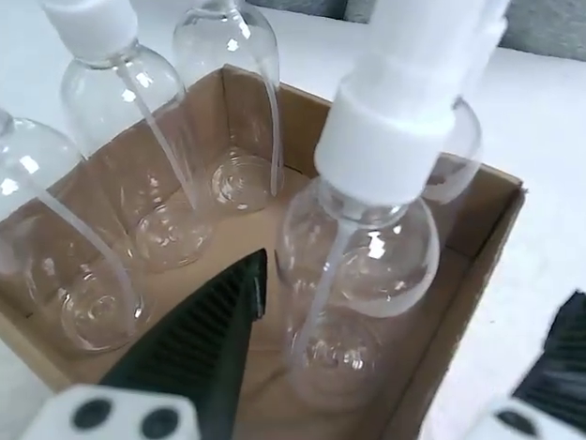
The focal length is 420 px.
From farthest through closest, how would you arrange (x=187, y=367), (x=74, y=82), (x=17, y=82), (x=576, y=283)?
1. (x=17, y=82)
2. (x=576, y=283)
3. (x=74, y=82)
4. (x=187, y=367)

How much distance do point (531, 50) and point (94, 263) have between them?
1.164 feet

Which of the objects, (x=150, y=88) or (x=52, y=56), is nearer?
(x=150, y=88)

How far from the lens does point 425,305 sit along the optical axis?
0.650 ft

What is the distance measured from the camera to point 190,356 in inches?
3.60

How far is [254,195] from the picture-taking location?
0.235 metres

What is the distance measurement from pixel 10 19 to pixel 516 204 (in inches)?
16.55

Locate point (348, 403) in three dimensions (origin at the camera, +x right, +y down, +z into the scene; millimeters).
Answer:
(22, 74, 170)

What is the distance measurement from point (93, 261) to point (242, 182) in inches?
3.33

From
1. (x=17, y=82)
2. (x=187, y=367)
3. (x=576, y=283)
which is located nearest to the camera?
(x=187, y=367)

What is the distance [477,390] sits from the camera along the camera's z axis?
17.2cm

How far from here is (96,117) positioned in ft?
0.494

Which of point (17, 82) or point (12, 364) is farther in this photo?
point (17, 82)

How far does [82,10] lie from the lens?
12.0 centimetres

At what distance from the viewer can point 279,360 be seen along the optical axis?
18.2 cm

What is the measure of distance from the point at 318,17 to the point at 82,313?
1.027 ft

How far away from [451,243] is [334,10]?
0.258 meters

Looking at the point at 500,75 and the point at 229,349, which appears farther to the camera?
the point at 500,75

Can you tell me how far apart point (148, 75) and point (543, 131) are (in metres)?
0.258

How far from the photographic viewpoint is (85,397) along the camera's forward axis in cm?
7.4

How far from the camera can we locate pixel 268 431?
0.541 ft

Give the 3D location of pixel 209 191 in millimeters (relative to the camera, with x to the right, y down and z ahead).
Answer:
(-46, -15, 233)

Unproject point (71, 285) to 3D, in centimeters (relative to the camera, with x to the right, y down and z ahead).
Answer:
(-10.1, 3.0, 19.7)
